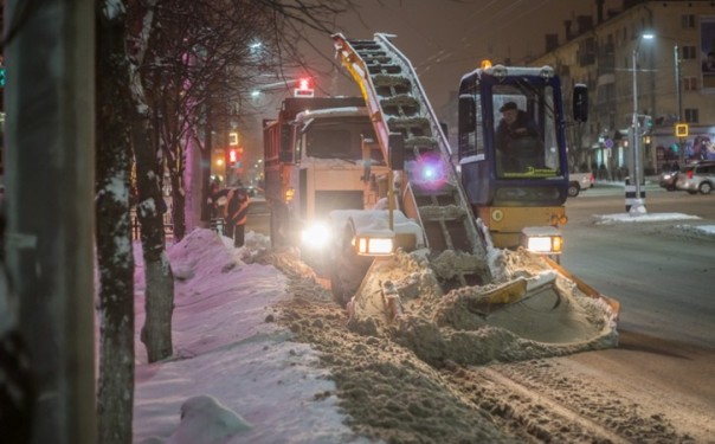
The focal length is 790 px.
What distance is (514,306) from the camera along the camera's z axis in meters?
8.70

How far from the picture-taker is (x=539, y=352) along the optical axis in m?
8.01

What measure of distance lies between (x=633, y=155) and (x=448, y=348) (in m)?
23.7

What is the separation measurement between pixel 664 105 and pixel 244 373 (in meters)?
75.9

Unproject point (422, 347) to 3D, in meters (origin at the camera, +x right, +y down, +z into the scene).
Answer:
(0.64, 1.25, 7.92)

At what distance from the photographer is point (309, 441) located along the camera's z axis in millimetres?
4738

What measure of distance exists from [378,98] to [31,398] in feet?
30.6

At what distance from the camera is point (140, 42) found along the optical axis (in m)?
8.73

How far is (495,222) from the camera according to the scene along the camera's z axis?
33.8ft

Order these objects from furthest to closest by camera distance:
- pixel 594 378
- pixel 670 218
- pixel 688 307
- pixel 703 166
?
pixel 703 166 > pixel 670 218 > pixel 688 307 > pixel 594 378

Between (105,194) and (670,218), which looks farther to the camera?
(670,218)

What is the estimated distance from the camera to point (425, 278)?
358 inches

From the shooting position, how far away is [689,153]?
7319 centimetres

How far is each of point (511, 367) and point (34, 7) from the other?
5.81m

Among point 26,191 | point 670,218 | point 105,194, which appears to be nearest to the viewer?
point 26,191

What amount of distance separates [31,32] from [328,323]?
6.13 m

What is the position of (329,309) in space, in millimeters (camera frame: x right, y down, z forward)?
(-349, 1099, 9969)

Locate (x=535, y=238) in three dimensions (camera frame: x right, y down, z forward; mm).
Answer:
(2190, 204, 9766)

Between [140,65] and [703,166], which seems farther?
[703,166]

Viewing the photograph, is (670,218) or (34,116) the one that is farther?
(670,218)

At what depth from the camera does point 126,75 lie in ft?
15.9

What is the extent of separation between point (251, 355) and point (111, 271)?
2.84 meters

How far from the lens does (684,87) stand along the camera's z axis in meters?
76.0
